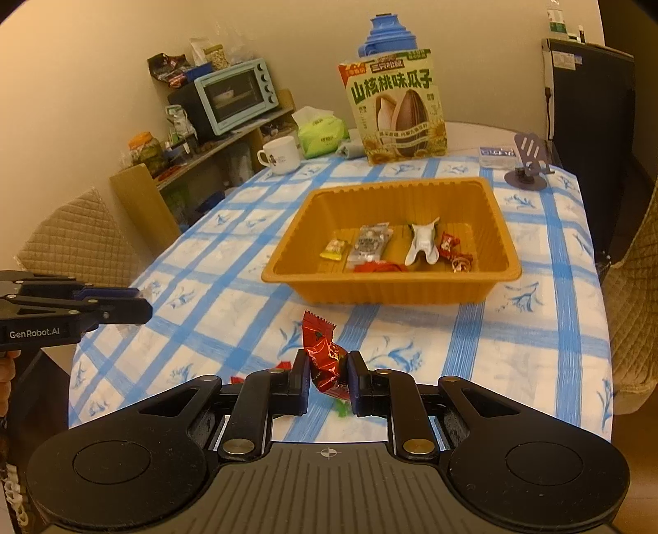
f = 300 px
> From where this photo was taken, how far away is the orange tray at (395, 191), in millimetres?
~432 millimetres.
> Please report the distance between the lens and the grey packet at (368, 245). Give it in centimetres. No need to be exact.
~40 centimetres.
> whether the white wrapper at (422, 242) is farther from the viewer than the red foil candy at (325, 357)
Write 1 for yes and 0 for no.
1
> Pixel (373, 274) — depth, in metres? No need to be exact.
~0.30 metres.
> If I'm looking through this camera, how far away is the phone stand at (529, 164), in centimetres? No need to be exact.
~43 centimetres.
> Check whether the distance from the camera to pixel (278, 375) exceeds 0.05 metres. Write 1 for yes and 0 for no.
1
